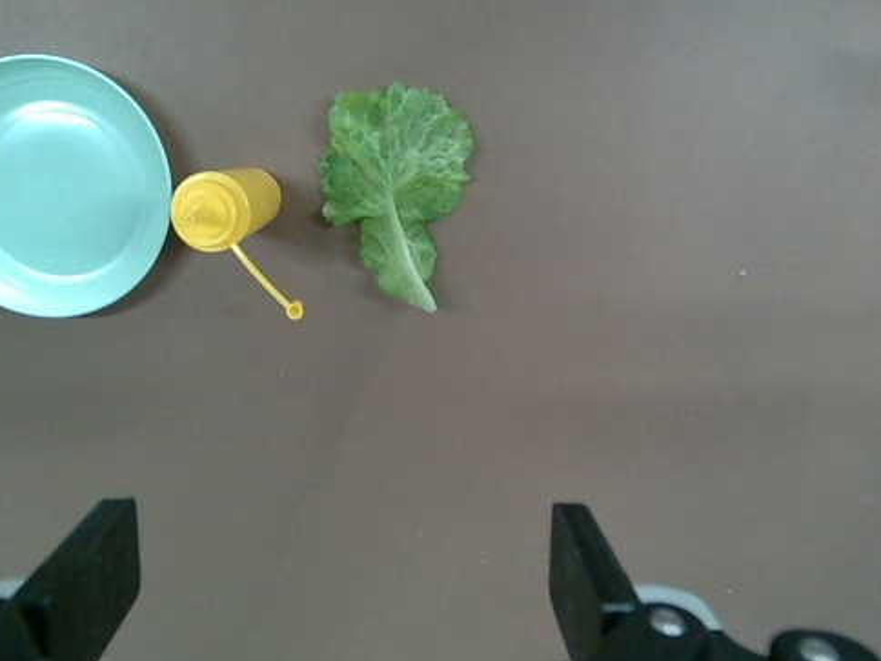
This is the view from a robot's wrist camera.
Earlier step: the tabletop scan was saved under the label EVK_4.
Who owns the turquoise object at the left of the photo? Can't tell from the photo
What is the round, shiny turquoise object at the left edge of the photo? A plate
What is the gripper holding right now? Nothing
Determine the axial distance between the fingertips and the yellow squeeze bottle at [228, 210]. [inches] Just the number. 9.8
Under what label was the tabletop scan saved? EVK_4
